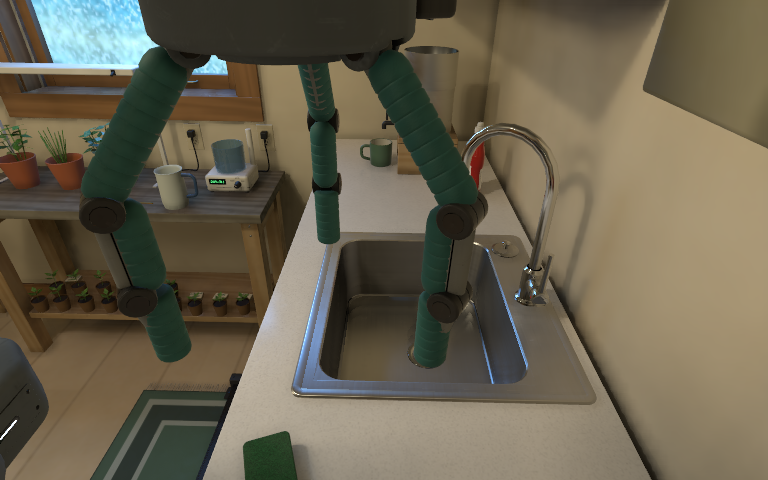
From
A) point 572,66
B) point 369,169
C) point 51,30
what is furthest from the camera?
point 51,30

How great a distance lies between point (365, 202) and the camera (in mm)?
1330

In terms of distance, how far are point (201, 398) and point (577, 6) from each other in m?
1.85

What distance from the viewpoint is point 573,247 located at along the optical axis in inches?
35.86

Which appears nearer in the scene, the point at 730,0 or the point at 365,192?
the point at 730,0

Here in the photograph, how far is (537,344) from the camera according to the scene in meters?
0.82

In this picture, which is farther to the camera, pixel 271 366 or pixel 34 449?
pixel 34 449

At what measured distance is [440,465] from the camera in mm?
618

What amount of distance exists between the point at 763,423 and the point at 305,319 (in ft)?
2.28

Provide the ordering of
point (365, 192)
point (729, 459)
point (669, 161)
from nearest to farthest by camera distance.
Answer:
point (729, 459)
point (669, 161)
point (365, 192)

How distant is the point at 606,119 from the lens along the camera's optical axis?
78.3 cm

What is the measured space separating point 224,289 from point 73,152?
34.82 inches

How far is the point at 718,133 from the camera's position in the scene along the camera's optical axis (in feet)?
1.69

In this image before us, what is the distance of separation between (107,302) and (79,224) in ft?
1.62

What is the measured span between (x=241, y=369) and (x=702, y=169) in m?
1.85

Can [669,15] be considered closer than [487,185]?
Yes

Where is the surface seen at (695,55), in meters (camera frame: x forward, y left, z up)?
(0.084, -0.060, 0.035)

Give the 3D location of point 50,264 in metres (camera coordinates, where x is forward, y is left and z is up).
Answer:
(2.101, 1.609, -0.118)

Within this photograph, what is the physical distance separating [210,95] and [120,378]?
1269 mm

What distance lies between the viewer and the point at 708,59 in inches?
3.16

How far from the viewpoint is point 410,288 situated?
3.956 feet

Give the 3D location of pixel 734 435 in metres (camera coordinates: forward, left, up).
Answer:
(0.483, -0.388, -0.217)

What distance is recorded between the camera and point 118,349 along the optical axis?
6.649ft
